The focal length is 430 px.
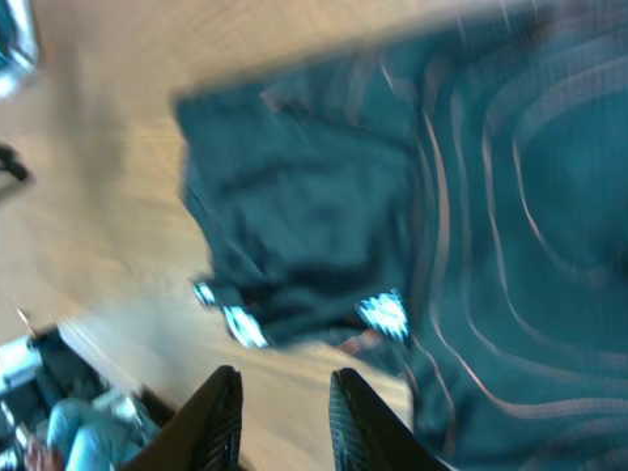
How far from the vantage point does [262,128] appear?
9.52 inches

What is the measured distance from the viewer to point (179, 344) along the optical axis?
46.5 centimetres

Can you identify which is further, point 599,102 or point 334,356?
point 334,356

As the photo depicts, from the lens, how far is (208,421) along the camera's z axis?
0.215ft

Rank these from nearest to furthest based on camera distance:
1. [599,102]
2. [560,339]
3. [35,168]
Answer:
1. [599,102]
2. [560,339]
3. [35,168]

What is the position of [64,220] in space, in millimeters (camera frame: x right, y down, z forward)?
(-377, -23, 614)

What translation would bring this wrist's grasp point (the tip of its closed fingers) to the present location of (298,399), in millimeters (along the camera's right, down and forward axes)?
(-6, 98, 248)

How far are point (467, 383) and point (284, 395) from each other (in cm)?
18.7

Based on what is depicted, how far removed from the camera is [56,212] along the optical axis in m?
0.63

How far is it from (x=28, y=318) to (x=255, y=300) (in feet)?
2.58

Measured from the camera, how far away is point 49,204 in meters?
0.64

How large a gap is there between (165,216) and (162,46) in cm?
15.2

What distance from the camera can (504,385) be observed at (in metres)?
0.20

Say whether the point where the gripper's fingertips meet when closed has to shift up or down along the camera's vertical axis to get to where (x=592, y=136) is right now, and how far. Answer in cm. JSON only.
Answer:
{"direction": "up", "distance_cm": 6.8}

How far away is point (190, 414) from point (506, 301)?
0.496 feet

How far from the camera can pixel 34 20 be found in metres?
0.47

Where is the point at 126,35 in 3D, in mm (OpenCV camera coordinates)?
(-160, -170, 347)

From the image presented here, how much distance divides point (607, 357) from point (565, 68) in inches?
4.22

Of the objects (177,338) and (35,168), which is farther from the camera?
(35,168)

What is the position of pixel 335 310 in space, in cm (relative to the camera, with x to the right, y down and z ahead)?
(1.3, 4.5, 25.8)

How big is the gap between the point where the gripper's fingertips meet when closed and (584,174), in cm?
12.9

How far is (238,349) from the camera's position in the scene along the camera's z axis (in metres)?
0.38

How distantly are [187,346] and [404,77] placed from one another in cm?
36.9

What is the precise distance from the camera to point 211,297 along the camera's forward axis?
36.6cm

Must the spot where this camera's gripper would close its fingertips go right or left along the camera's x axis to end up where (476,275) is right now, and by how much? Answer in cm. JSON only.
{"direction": "right", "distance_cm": 7.6}

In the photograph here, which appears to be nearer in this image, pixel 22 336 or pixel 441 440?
pixel 441 440

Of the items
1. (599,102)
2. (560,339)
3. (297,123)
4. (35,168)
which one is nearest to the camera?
(599,102)
